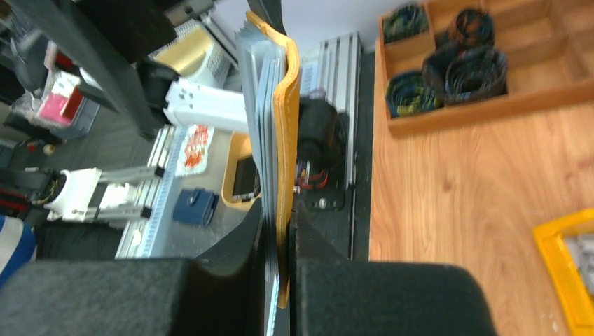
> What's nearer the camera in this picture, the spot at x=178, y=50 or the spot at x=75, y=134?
the spot at x=178, y=50
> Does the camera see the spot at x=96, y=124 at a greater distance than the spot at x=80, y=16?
yes
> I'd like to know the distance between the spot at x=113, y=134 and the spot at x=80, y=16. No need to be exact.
approximately 3.1 m
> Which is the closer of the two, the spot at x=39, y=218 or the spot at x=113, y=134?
the spot at x=39, y=218
